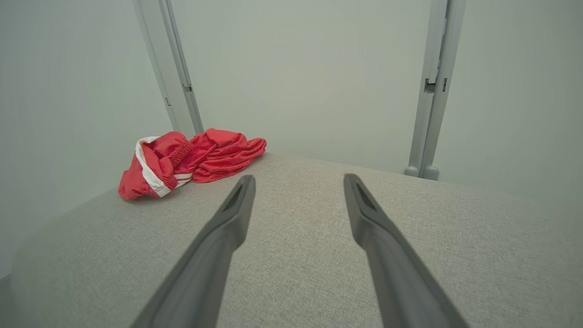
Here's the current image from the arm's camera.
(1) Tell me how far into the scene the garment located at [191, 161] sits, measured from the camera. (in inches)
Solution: The camera is 17.3 in from the garment located at [191, 161].
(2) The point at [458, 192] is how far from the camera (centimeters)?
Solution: Around 35.7 cm.
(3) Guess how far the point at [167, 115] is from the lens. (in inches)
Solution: About 38.0 in from the camera.
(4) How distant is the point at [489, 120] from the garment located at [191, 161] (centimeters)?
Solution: Close to 71.7 cm.
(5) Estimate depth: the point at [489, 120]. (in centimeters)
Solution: It's roughly 54.9 cm from the lens.
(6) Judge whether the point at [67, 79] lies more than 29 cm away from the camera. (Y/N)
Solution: Y
